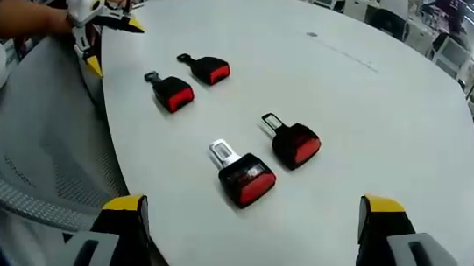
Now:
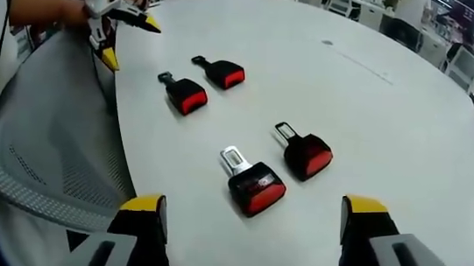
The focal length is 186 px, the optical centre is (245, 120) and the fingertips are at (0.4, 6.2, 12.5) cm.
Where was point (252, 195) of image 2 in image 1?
[242, 186]
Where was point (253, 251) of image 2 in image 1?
[248, 242]
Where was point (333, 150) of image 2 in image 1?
[320, 138]
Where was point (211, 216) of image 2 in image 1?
[204, 209]
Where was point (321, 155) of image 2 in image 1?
[309, 143]
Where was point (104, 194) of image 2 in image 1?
[98, 195]
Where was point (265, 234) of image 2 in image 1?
[257, 224]
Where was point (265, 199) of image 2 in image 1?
[255, 190]
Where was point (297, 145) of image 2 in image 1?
[284, 135]
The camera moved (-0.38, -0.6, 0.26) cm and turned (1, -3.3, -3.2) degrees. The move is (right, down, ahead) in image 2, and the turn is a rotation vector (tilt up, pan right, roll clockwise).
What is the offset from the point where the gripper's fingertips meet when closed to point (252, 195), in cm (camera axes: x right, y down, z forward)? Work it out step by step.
In image 1: (242, 186)
Lens distortion: small
With the camera's turn undone = (242, 186) rotated by (-1, 3.3, 3.2) degrees = (249, 190)
Shift in y = 190 - 195 = -5 px, too small to triangulate
Estimated depth ≈ 18.5 cm
Right of the camera ≈ 0.8 cm
Down from the camera ≈ 7.9 cm
Offset = (right, down, depth) - fingertips = (0.8, 7.9, 18.5) - (0.4, 6.2, 12.5) = (0.4, 1.7, 6.0) cm
Is that point where the fingertips would close? no
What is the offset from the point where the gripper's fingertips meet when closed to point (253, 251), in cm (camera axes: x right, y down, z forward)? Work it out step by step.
In image 1: (248, 242)
Lens distortion: too large to triangulate
Estimated depth ≈ 16.3 cm
Right of the camera ≈ 0.9 cm
Down from the camera ≈ 14.0 cm
Offset = (right, down, depth) - fingertips = (0.9, 14.0, 16.3) - (0.4, 6.2, 12.5) = (0.5, 7.8, 3.8) cm
Is that point where the fingertips would close? no
